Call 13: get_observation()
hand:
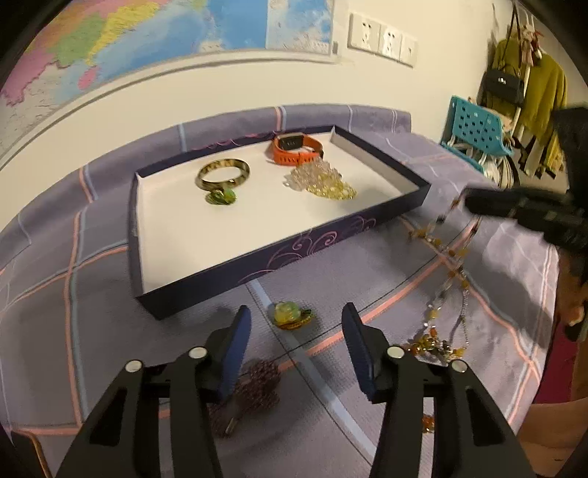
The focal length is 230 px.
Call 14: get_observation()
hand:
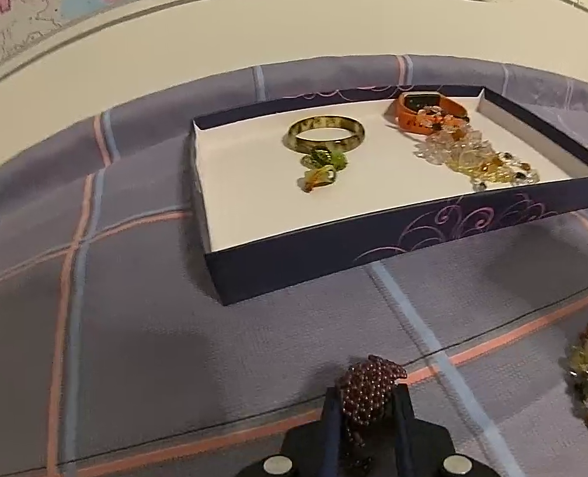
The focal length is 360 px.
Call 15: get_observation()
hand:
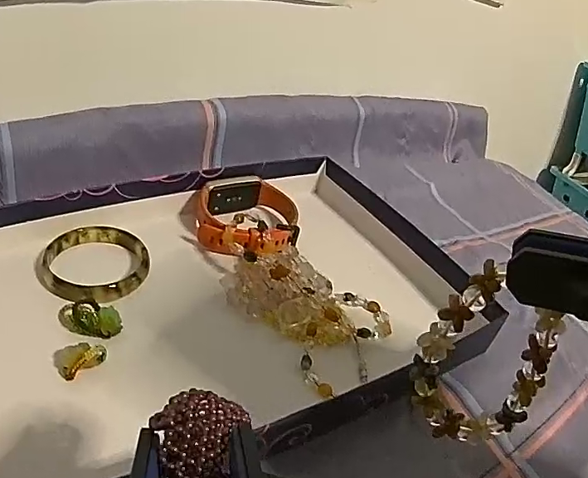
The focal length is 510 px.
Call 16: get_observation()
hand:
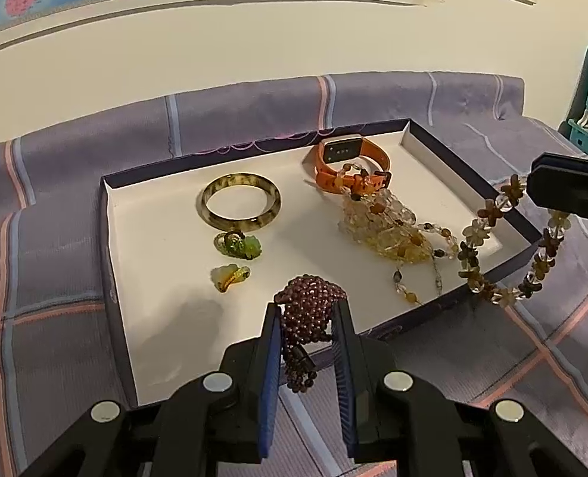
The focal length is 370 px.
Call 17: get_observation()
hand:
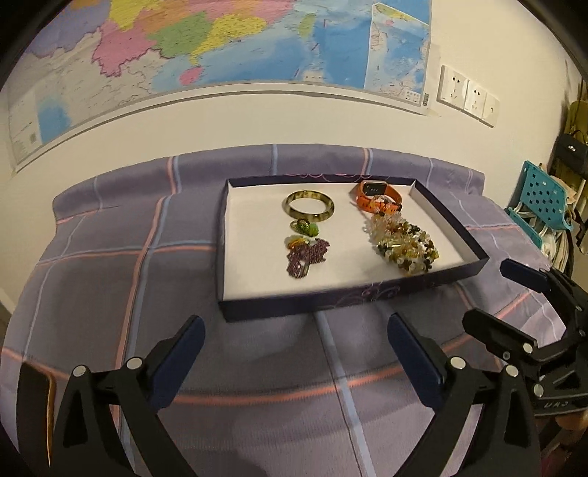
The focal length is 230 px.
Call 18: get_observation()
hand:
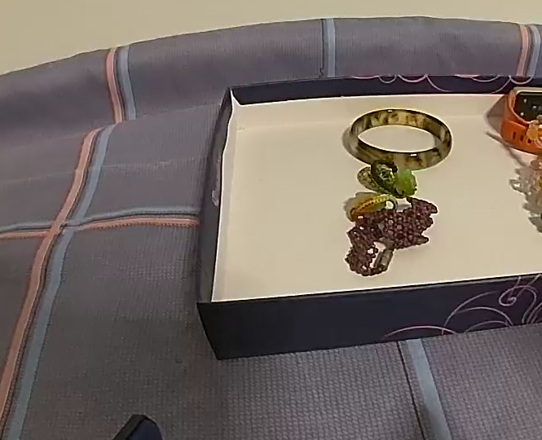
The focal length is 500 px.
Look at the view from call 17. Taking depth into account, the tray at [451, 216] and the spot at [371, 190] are 12.8 centimeters apart.
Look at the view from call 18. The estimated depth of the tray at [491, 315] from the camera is 17.7 centimeters.
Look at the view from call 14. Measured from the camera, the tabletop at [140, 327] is 16.0 centimeters away.
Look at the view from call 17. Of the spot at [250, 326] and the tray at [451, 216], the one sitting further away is the tray at [451, 216].
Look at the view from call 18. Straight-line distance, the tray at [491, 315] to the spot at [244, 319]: 9.5 centimeters.
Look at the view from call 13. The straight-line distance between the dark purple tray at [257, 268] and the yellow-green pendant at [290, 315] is 4.0 centimeters.
